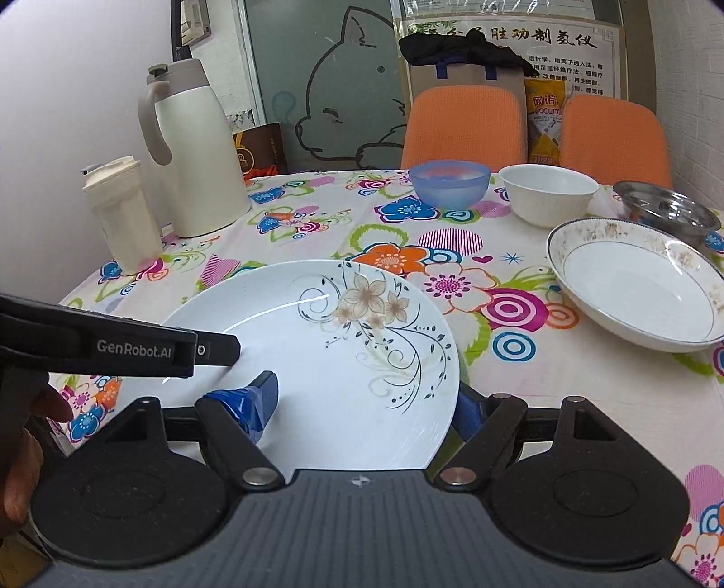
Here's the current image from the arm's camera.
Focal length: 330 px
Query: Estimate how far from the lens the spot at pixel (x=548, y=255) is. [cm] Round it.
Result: 21 cm.
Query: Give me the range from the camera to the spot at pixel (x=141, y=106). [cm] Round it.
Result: 29 cm.
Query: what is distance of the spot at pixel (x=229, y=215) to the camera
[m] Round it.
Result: 0.45 m.
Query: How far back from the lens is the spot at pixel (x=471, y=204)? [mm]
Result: 362 mm.
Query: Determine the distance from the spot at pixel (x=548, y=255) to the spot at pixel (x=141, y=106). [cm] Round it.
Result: 45 cm.
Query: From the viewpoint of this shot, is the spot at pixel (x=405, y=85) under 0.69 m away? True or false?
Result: False.
